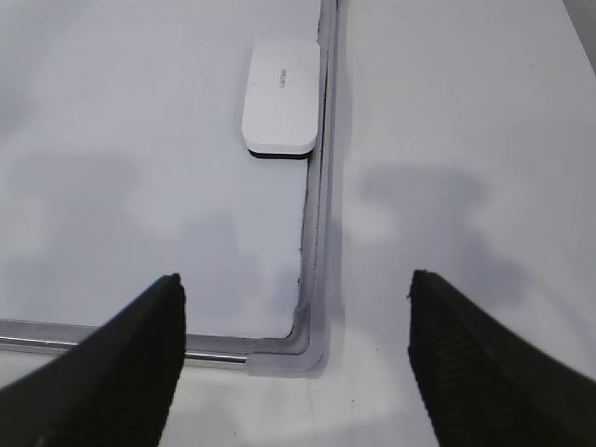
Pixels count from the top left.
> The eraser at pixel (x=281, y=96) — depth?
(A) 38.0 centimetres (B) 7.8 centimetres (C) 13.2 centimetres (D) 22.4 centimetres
A
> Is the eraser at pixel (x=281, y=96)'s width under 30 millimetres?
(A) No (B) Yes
A
